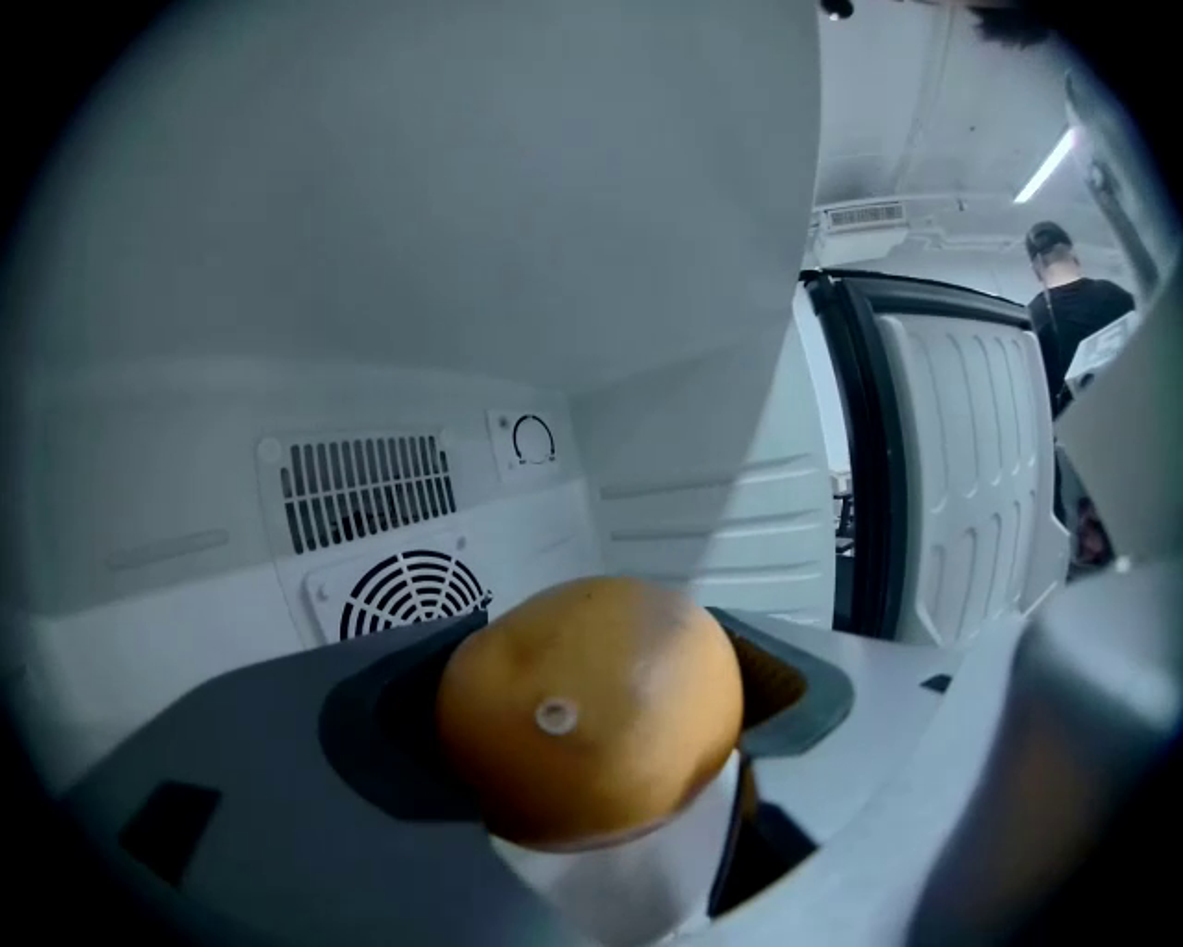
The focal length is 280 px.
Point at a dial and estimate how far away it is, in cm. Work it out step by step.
Position in the image: (533, 442)
Edge pixels: (534, 415), (534, 463)
Size in the image = 463 − 415 = 48 px
Real size ≈ 4.0 cm
Distance from the camera = focal length × real size / size in the image = 280 × 4.0 / 48 = 23.3 cm
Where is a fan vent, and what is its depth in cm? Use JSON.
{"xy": [392, 594], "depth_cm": 11.0}
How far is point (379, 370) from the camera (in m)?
0.122
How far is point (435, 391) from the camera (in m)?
0.152
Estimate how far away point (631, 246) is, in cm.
8.3
